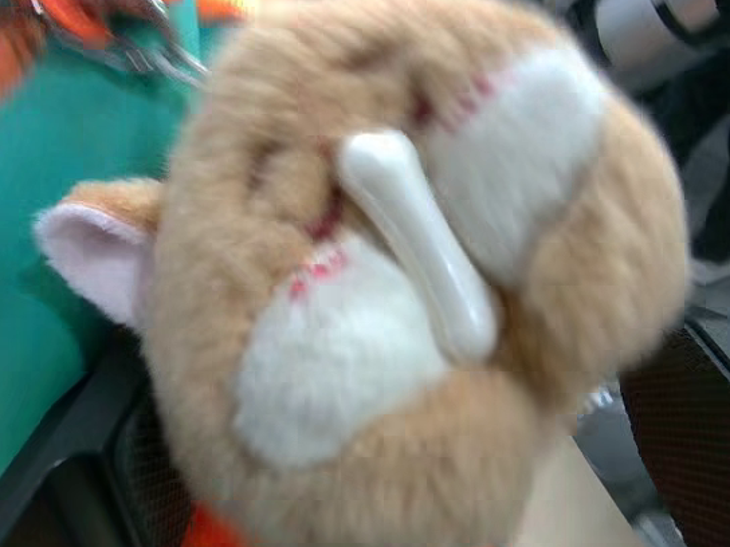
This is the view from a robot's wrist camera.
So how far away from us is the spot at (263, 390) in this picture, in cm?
5.5 centimetres from the camera.

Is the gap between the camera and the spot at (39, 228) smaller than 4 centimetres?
No

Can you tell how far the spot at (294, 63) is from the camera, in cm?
It's 6.0 centimetres away.

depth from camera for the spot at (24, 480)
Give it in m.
Somewhere near 0.057 metres.

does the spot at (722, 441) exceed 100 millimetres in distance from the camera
No

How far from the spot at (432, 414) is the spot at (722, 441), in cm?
About 4.2 centimetres, straight-line.

